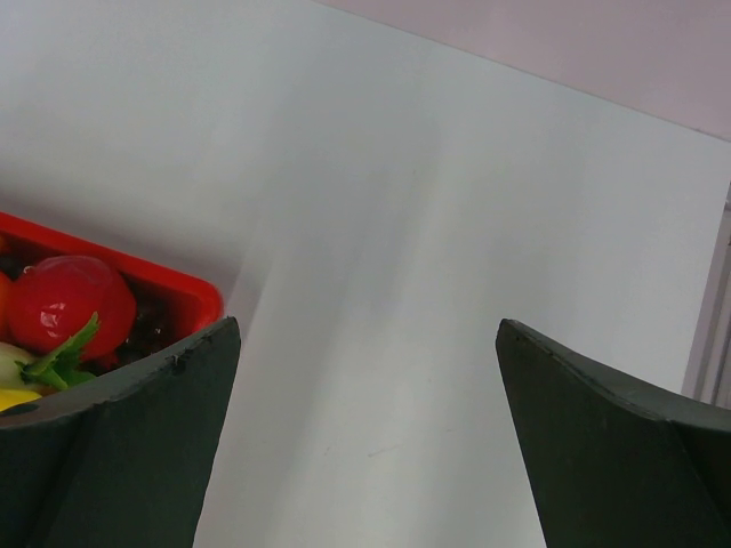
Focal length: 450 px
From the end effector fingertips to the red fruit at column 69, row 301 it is 0.246 m.
